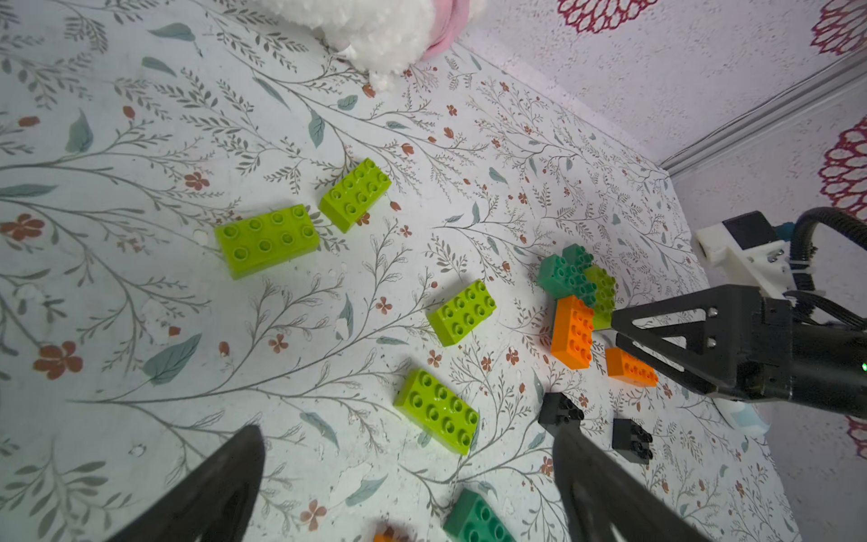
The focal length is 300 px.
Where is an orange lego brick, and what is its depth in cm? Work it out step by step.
Position in the image: (573, 320)
Edges: (553, 331), (591, 333)
Size in pixels = √((591 - 553)² + (333 - 331)²) = 38 px
True size ≈ 3.9 cm
Depth = focal length · true size / size in pixels = 300 · 3.9 / 38 = 30.8 cm
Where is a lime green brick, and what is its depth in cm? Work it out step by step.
Position in the image: (435, 409)
Edges: (404, 385), (473, 437)
Size in pixels = √((473 - 404)² + (437 - 385)²) = 86 px
True size ≈ 6.6 cm
Depth = focal length · true size / size in pixels = 300 · 6.6 / 86 = 23.0 cm
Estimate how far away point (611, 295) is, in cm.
35.8
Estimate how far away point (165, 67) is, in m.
0.24
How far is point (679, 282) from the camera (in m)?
0.54
